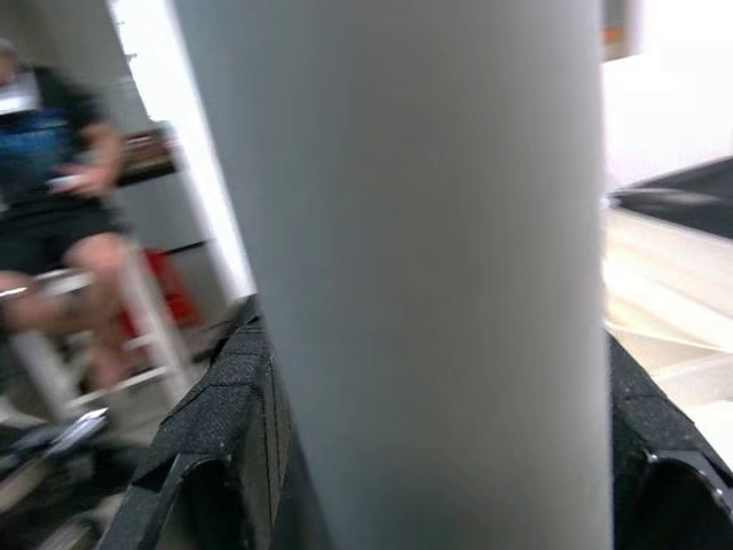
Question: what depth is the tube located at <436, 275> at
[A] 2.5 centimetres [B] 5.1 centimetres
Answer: [B]

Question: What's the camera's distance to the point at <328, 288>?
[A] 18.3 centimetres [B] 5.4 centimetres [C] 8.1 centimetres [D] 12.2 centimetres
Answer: [B]

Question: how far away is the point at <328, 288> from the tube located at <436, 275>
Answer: 1.3 centimetres

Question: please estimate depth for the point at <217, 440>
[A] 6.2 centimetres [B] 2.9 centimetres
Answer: [A]

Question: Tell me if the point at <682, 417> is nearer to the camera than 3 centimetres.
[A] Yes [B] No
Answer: [B]

